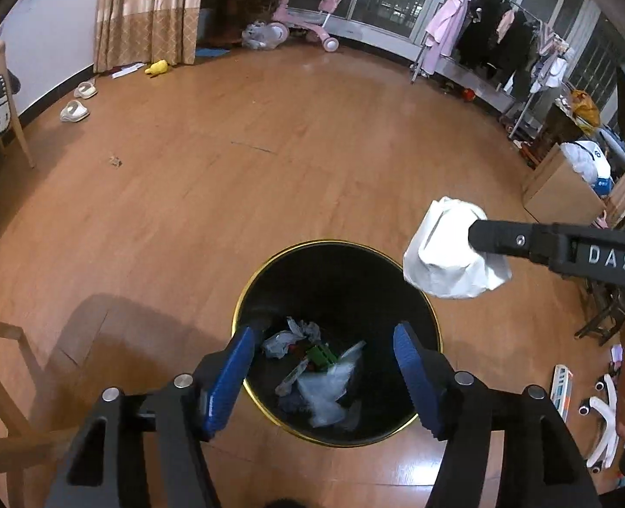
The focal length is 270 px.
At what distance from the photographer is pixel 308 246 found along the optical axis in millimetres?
318

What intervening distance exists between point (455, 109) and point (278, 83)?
1437 millimetres

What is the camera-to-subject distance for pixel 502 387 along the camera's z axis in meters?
0.52

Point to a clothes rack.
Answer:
[493,36]

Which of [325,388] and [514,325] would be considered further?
[514,325]

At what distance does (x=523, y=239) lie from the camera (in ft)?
0.33

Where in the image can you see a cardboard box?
(558,192)

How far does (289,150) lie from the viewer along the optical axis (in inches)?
32.91

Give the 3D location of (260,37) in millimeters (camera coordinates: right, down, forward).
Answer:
(-404, -1629, 1486)

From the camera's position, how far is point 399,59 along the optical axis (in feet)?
6.89

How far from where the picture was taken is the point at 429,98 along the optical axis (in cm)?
163.4

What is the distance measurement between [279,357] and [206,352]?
0.14m

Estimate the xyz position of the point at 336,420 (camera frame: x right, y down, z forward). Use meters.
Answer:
(0.040, 0.296, 0.405)

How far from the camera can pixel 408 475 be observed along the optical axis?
1.238 feet

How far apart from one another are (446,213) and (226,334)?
0.45 meters

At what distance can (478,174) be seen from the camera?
1.12 metres

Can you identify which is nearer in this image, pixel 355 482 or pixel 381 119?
pixel 355 482

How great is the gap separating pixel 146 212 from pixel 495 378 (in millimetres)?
1025

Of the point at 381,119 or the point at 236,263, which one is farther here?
the point at 381,119
